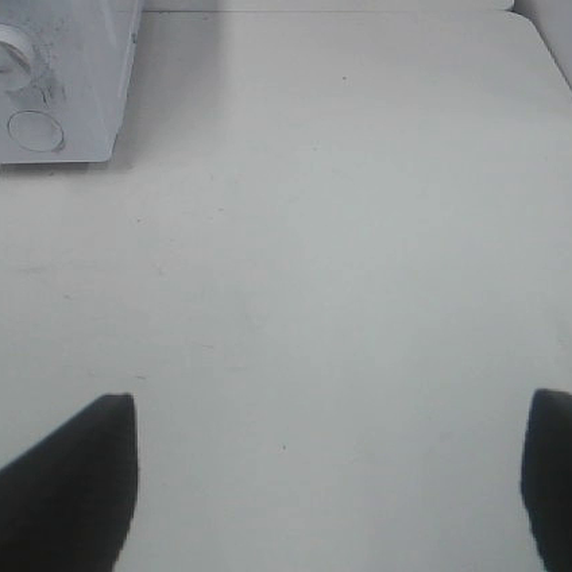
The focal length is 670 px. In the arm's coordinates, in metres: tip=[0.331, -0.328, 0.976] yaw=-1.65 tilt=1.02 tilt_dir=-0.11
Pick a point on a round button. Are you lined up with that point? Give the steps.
Round button: pixel (37, 130)
Where the gripper would land if it went straight down: below the image
Offset right in the image ≈ -0.185 m
Offset up in the image ≈ 0.316 m
Image right, in the arm's axes = (cos(yaw), sin(yaw)) = (cos(-1.65), sin(-1.65)) = (-0.079, -0.997)
Image up, in the arm's axes = (-sin(yaw), cos(yaw)) = (0.997, -0.079)
Move = offset right · image right + offset up · image up = -0.185 · (-0.079, -0.997) + 0.316 · (0.997, -0.079) = (0.330, 0.159) m
Goal = tip + move = (0.331, -0.328) + (0.330, 0.159) = (0.661, -0.169) m
Distance to move = √(0.330² + 0.159²) = 0.366 m
Lined up (within 0.02 m)? 0.366 ≥ 0.02, so no
